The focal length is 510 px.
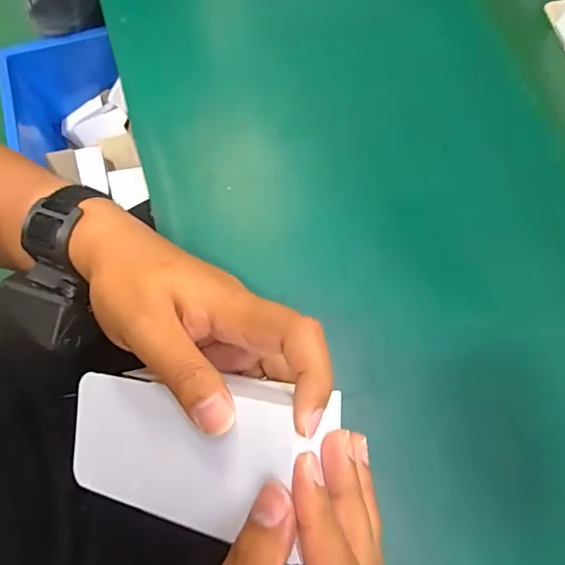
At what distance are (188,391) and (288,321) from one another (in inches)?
2.18

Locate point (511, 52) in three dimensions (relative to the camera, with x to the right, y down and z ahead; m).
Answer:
(0.223, -0.225, 0.494)

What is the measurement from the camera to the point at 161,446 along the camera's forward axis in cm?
25.8

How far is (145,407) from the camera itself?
265 millimetres

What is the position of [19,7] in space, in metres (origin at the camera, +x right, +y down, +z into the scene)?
(-1.040, -1.089, 1.948)

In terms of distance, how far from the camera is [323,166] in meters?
0.54

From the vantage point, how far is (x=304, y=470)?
8.24 inches

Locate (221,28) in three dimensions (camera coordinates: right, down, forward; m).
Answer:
(-0.064, -0.263, 0.517)

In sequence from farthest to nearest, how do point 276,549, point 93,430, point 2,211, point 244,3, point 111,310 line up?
point 244,3 > point 2,211 > point 93,430 > point 111,310 > point 276,549

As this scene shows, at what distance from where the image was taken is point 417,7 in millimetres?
511

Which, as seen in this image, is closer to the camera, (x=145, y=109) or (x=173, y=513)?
(x=173, y=513)

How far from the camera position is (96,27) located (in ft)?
3.14

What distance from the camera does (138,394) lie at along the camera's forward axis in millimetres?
268

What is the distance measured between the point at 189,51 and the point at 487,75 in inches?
11.88

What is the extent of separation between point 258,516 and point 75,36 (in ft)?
3.37

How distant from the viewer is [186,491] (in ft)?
0.81

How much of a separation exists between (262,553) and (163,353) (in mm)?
90

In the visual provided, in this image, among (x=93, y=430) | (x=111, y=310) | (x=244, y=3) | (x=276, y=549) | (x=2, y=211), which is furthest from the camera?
(x=244, y=3)

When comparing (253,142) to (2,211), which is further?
(253,142)

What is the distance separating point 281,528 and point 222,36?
0.48 m

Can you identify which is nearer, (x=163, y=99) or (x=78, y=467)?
(x=78, y=467)

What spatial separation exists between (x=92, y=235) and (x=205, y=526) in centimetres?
16.1

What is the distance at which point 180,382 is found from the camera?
0.23m
